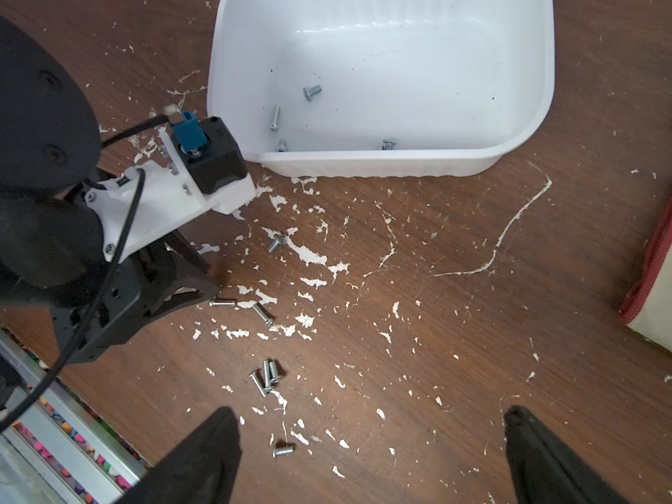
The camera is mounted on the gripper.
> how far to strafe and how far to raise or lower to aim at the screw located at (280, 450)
left by 0.074 m; down by 0.159 m
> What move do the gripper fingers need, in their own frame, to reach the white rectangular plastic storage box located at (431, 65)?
right by 0.054 m; up by 0.106 m; forward by 0.254 m
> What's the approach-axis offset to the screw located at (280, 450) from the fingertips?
around 0.093 m
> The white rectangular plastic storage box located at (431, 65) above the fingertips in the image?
yes
